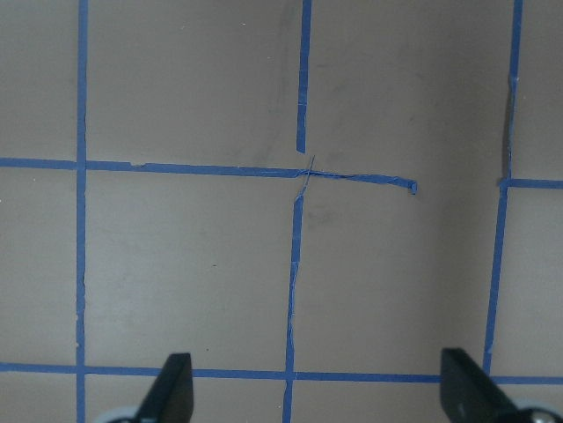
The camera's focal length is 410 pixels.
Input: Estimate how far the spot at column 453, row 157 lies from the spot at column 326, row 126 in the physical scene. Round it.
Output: ~6 inches
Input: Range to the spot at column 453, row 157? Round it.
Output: ~18 inches
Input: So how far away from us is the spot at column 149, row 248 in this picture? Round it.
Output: ~18 inches
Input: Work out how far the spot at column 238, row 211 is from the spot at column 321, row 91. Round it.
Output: ~6 inches
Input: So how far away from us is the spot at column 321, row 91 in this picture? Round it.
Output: ~18 inches
